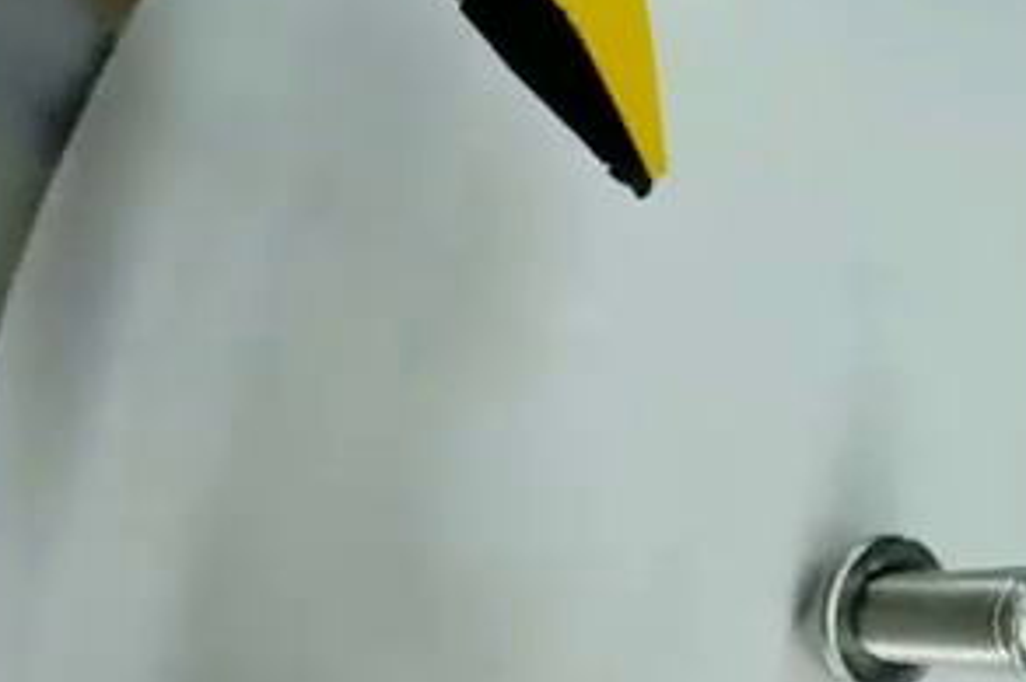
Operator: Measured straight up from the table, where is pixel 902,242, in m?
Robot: 0.000 m
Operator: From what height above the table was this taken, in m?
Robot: 0.164 m
